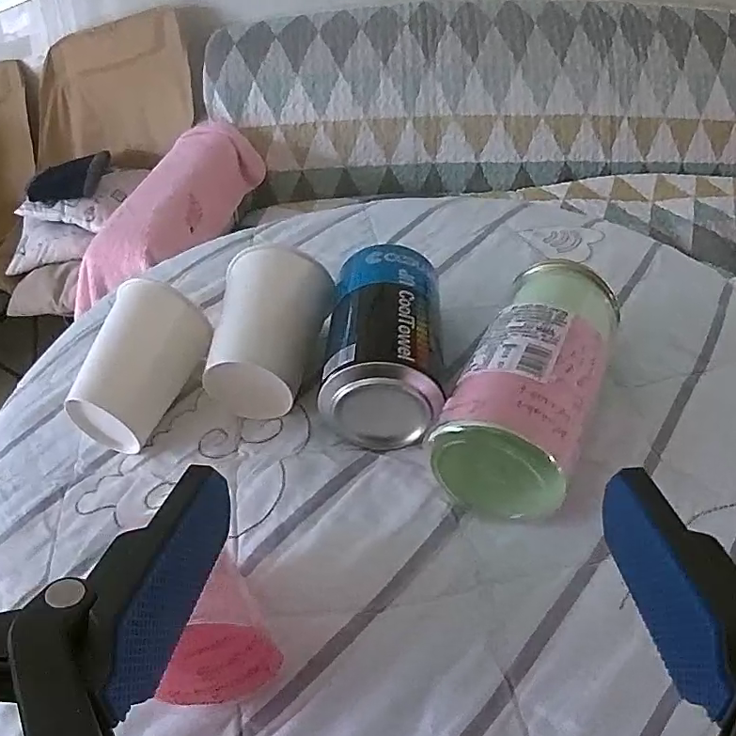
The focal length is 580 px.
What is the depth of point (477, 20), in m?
1.254
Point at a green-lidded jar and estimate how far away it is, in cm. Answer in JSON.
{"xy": [521, 396], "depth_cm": 23.9}
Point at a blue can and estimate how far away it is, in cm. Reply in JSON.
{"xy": [384, 352], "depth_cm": 27.8}
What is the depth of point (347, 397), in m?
0.278
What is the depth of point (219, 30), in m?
1.309
